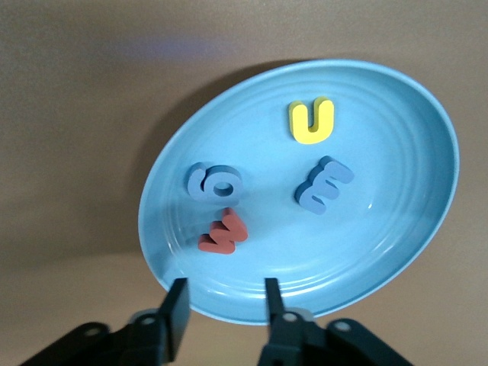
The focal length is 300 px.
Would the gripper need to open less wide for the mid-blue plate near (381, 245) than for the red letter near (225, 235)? No.
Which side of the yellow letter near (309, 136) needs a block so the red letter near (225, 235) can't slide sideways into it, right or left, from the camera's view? Left.
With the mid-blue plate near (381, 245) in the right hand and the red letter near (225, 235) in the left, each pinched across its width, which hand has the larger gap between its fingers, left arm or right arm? Right arm.
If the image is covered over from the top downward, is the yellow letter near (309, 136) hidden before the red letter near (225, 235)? Yes.
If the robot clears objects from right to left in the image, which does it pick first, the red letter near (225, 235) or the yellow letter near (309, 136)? The yellow letter.
